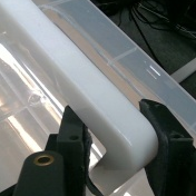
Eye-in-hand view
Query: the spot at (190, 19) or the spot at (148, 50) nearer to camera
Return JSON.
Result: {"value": "spot at (148, 50)"}
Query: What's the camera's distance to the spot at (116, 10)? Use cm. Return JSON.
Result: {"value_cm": 160}
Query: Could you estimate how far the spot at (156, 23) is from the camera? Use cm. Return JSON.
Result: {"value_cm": 168}
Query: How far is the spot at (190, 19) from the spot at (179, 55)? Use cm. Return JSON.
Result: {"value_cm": 44}
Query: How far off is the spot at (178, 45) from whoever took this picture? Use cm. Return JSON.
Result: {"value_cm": 161}
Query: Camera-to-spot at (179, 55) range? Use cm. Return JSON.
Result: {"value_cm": 155}
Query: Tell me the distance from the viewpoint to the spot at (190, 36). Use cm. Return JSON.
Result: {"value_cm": 171}
